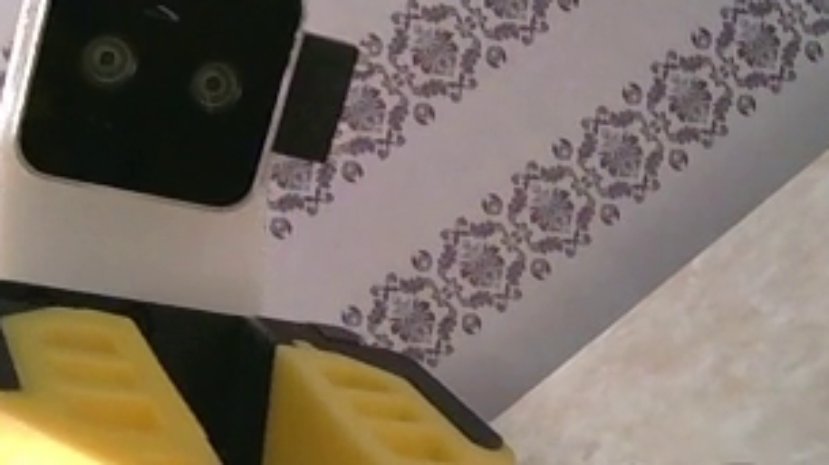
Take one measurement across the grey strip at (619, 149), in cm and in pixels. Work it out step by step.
Physical size ≈ 7.0 cm
Endpoints: (592, 115), (654, 194)
Size in the image = √((654 − 592)² + (194 − 115)²) = 100 px
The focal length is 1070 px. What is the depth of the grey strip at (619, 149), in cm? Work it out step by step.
Depth = focal length × physical size / size in the image = 1070 × 7.0 / 100 = 74.9 cm
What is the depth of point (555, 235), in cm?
72.5
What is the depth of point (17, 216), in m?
0.176
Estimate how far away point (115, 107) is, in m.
0.177
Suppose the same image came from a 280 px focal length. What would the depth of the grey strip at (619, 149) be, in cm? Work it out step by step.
Depth = focal length × physical size / size in the image = 280 × 7.0 / 100 = 19.6 cm
